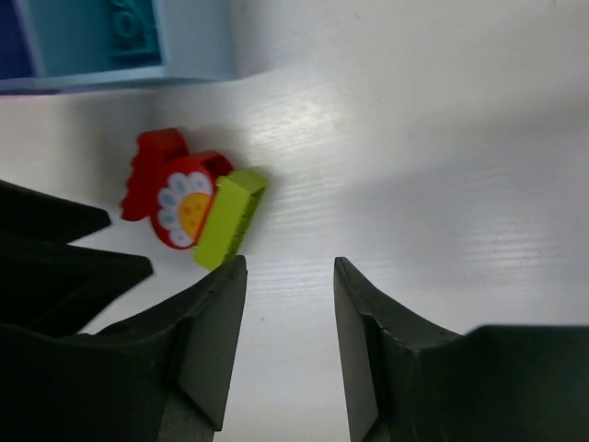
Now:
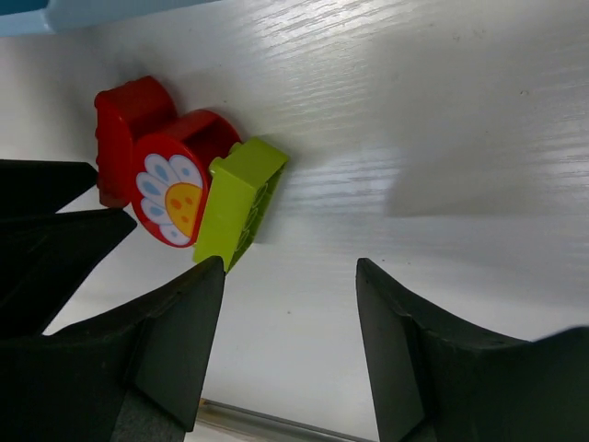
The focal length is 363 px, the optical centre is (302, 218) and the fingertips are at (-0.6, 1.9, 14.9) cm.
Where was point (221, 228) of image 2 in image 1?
[218, 231]
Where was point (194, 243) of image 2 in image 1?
[196, 245]
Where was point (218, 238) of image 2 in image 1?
[215, 240]
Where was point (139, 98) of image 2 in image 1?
[168, 139]
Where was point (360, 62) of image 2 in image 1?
[318, 119]
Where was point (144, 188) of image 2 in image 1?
[163, 200]
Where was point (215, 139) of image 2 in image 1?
[217, 168]
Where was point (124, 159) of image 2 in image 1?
[152, 179]
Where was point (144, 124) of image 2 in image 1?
[171, 154]
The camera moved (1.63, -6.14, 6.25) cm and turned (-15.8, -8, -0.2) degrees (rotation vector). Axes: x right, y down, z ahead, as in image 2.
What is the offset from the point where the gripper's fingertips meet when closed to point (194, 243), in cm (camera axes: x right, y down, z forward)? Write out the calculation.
In image 1: (196, 245)
Lens distortion: small
Corrected for the turn = (196, 245) rotated by (15.8, 8, 0.2) degrees = (248, 144)
Shift in y = 144 - 243 = -99 px
Pixels from centre = 144 - 218 = -74 px
Depth = (focal length × move down - pixels from centre × move ahead) / shift = (363 × (-6.14) - (-74) × 6.25) / (-99) = (-2228.82 - (-462.5)) / (-99) = -1766.32 / (-99) = 17.8 cm
Right of the camera = (x - centre x) × depth / focal length = (194 - 302) × 17.8 / 363 = -5.3 cm
Down from the camera = (y - centre y) × depth / focal length = (243 - 218) × 17.8 / 363 = 1.2 cm
Offset = (right, down, depth) - fingertips = (-5.3, 1.2, 17.8) - (-0.6, 1.9, 14.9) = (-4.7, -0.7, 2.9) cm
Would closing now pinch that exact spot? no
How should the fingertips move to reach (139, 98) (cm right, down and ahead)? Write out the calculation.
In image 1: (168, 139)
Lens distortion: small
Corrected for the turn = (168, 139) rotated by (15.8, 8, 0.2) degrees = (213, 30)
Shift in x = 213 - 139 = 74 px
Pixels from centre = 213 - 302 = -89 px
Depth = (focal length × move right - pixels from centre × move ahead) / shift = (363 × 1.63 - (-89) × 6.25) / 74 = (591.69 - (-556.25)) / 74 = 1147.94 / 74 = 15.5 cm
Right of the camera ≈ -7.1 cm
Down from the camera ≈ -5.2 cm
Offset = (right, down, depth) - fingertips = (-7.1, -5.2, 15.5) - (-0.6, 1.9, 14.9) = (-6.5, -7.1, 0.6) cm
Would closing now pinch that exact spot? no
